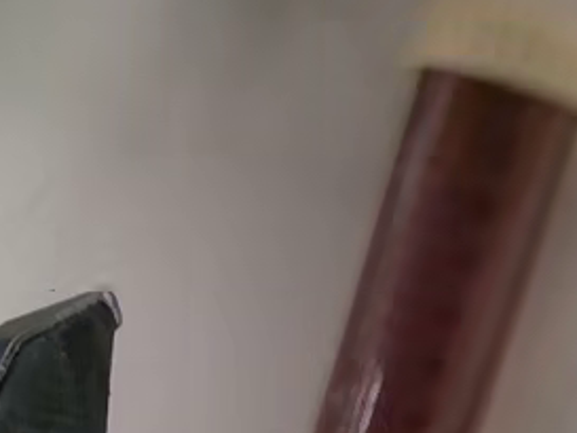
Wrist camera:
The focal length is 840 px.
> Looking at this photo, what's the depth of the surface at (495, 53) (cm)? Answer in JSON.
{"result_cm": 13.6}
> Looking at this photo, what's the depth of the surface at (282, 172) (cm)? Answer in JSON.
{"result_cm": 16.7}
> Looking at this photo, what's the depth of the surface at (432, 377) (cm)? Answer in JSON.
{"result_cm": 14.2}
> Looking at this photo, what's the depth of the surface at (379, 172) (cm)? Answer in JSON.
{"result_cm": 16.3}
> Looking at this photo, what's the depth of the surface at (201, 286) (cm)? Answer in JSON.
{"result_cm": 16.8}
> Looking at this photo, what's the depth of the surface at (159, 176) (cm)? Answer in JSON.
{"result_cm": 17.1}
